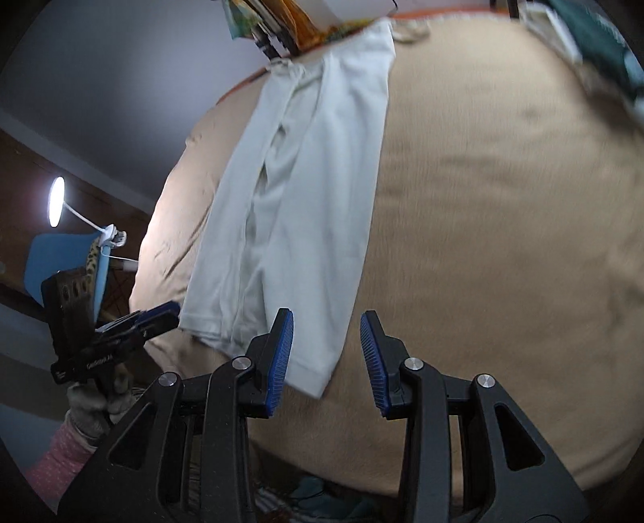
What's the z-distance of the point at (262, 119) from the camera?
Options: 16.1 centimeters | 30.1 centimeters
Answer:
30.1 centimeters
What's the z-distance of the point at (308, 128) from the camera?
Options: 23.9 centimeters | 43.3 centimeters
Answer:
23.9 centimeters
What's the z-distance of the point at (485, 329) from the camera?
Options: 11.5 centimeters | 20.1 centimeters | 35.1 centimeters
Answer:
11.5 centimeters
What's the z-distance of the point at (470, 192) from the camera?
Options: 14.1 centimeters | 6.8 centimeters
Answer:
14.1 centimeters
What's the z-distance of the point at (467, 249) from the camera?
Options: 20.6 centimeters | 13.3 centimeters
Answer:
13.3 centimeters
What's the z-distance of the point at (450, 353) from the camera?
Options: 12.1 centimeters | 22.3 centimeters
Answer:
12.1 centimeters
